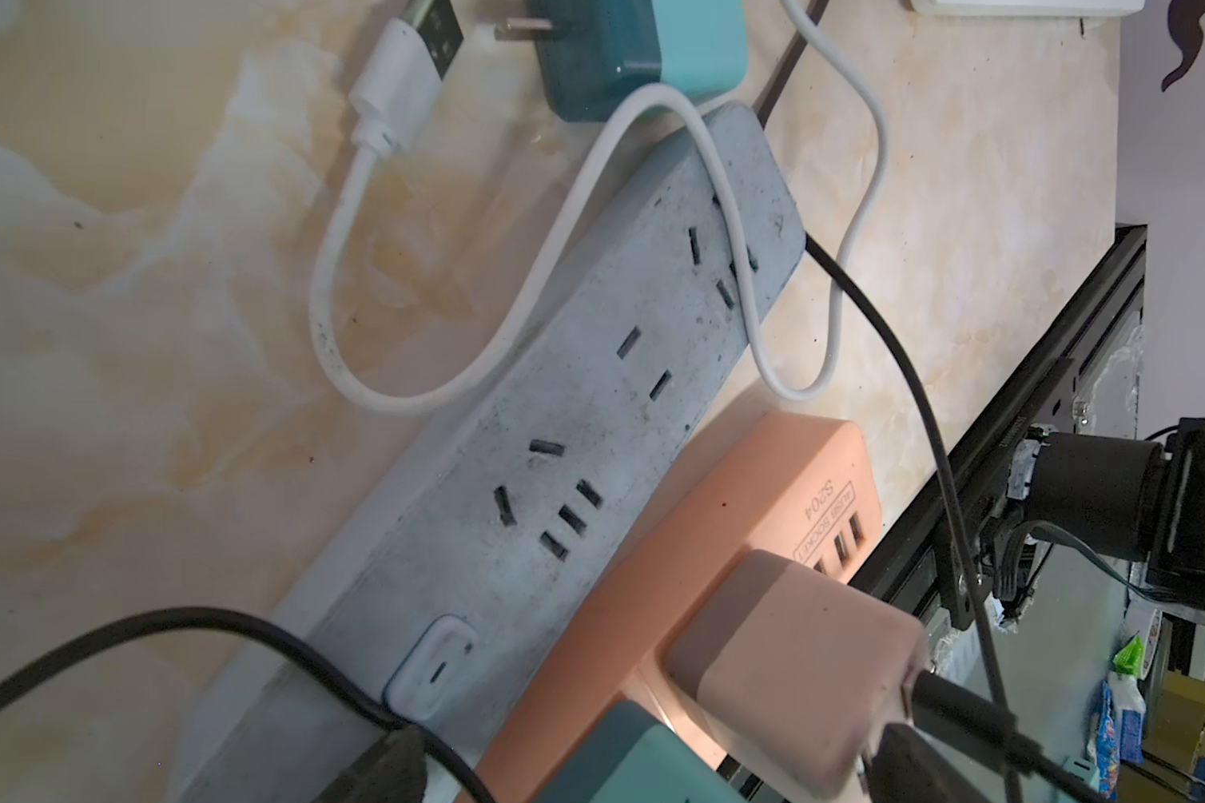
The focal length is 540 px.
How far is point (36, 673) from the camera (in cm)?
8.3
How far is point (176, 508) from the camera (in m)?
0.09
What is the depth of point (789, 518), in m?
0.15
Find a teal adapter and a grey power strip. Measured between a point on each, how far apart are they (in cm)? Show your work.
Teal adapter: at (614, 44), depth ~ 10.7 cm
Grey power strip: at (455, 577), depth ~ 9.6 cm
Offset across the image ~ 10.1 cm
Depth offset = 10.7 - 9.6 = 1.1 cm
Straight-line distance = sqrt(offset across the image**2 + depth offset**2) = sqrt(10.1**2 + 1.1**2) = 10.2 cm
